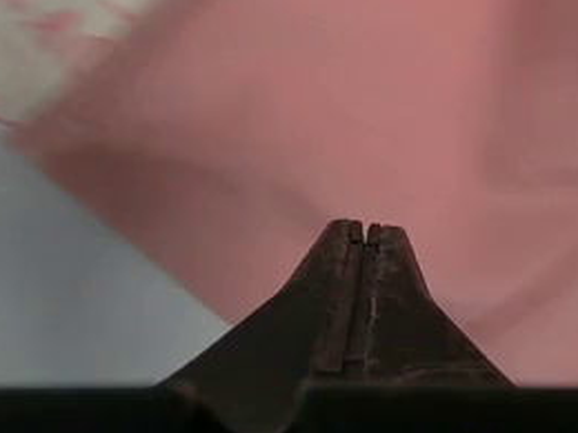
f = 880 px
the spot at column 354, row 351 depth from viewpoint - 9.1 centimetres.
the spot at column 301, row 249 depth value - 24.6 centimetres.
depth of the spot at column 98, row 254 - 23.4 centimetres.
